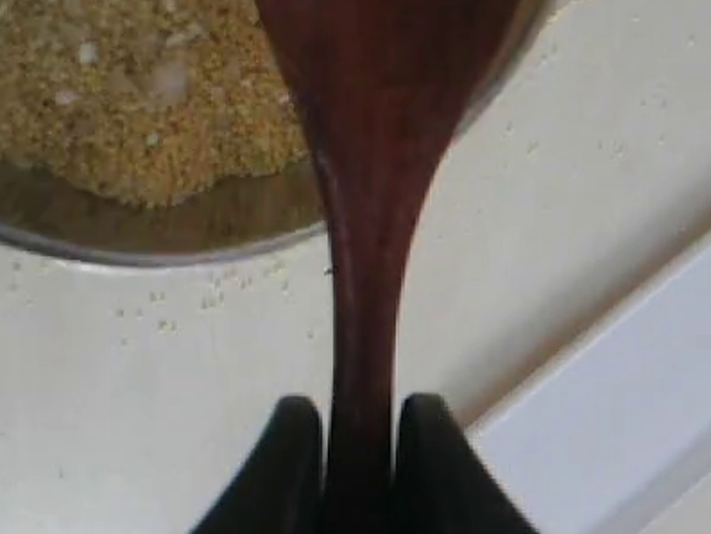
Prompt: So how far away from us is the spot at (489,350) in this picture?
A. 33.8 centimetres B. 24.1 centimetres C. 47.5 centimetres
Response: A.

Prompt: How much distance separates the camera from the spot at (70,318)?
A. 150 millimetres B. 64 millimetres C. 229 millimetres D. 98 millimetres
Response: C.

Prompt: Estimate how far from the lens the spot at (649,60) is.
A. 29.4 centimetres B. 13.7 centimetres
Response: A.

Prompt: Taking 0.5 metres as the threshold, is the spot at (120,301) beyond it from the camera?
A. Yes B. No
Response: B.

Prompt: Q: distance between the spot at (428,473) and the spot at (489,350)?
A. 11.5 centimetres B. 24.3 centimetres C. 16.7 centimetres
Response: B.

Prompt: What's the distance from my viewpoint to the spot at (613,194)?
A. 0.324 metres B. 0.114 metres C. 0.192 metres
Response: A.

